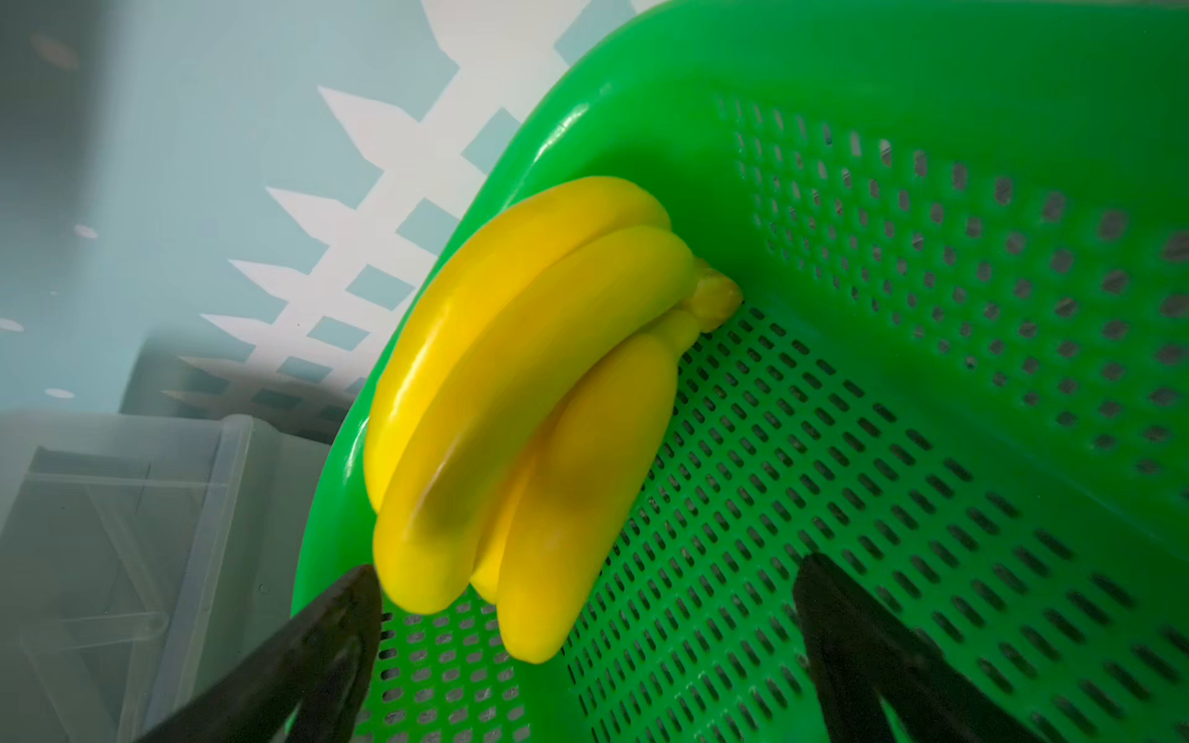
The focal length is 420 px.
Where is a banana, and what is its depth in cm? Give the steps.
Pixel: (576, 212)
Edge pixels: (366, 431), (623, 180)
Size in the image = sqrt((623 - 366)^2 + (431 - 180)^2) = 359 px
Physical size ≈ 11.4 cm
Depth = focal length * physical size / size in the image = 420 * 11.4 / 359 = 13.3 cm
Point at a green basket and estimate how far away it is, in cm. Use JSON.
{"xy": [918, 166], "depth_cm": 9.2}
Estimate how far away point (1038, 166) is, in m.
0.075
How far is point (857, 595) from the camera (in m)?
0.078
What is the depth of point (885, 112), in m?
0.090
